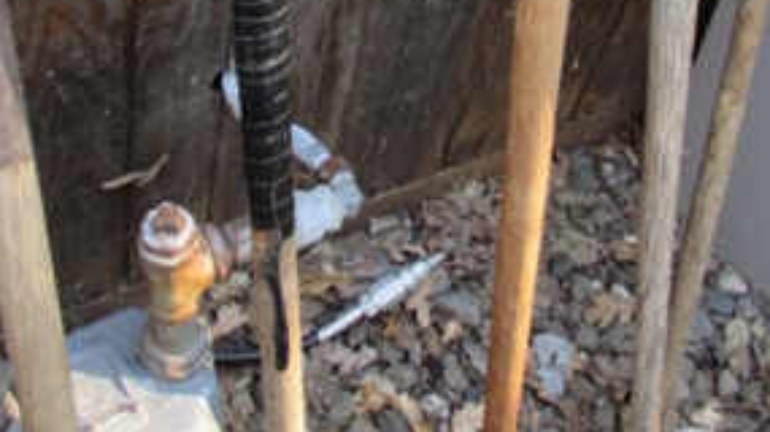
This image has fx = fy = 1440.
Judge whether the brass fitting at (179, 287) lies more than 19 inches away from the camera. Yes
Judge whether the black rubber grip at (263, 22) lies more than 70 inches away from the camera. No
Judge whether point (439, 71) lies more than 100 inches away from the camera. No
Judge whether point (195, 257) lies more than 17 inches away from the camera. Yes
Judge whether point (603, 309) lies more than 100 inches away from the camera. No
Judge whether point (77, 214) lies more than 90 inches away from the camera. No
